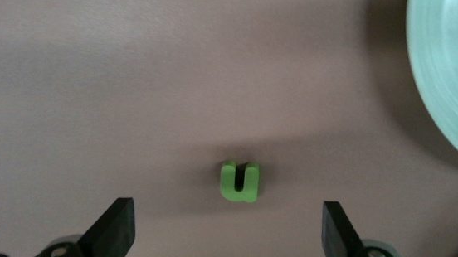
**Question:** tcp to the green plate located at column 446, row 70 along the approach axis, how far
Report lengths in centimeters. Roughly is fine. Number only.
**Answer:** 2

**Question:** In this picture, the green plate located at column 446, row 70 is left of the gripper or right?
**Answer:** right

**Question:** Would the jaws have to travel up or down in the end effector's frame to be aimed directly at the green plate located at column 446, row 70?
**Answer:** up

